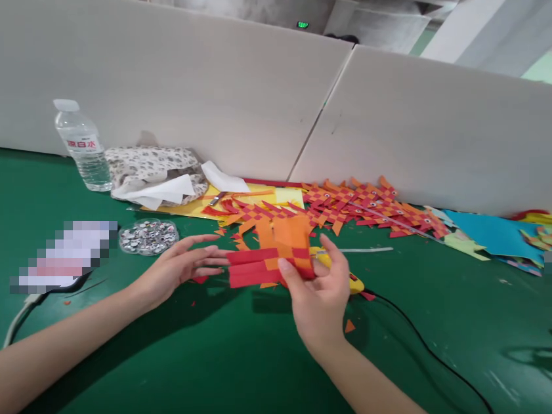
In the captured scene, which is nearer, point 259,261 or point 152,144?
point 259,261

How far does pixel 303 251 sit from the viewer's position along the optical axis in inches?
9.57

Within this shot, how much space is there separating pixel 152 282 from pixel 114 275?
0.446 ft

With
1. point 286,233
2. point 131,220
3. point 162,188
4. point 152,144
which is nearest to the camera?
point 286,233

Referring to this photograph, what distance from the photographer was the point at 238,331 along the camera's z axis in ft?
0.809

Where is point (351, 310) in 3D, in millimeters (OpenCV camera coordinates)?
(113, 211, 329)

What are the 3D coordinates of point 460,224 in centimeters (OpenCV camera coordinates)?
(53.2, 6.9, 68.7)

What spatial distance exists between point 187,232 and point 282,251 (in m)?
0.221

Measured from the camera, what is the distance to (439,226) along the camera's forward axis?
63.0 centimetres

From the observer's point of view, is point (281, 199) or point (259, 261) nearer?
point (259, 261)

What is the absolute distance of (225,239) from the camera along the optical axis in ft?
1.285

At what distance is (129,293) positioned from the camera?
0.190 meters

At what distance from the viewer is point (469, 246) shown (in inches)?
23.11

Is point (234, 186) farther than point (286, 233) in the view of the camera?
Yes

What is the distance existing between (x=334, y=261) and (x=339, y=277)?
0.023 m

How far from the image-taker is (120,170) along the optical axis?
15.15 inches

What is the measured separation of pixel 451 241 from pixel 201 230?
2.059 feet

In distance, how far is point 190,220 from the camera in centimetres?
40.8

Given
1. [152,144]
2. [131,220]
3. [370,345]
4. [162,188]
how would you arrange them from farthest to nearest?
[152,144] → [162,188] → [131,220] → [370,345]

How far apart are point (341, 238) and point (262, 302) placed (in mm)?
261

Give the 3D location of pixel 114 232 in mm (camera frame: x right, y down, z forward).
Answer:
(-287, 61, 323)

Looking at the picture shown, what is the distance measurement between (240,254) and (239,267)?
0.88 inches

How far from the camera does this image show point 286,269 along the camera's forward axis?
248mm
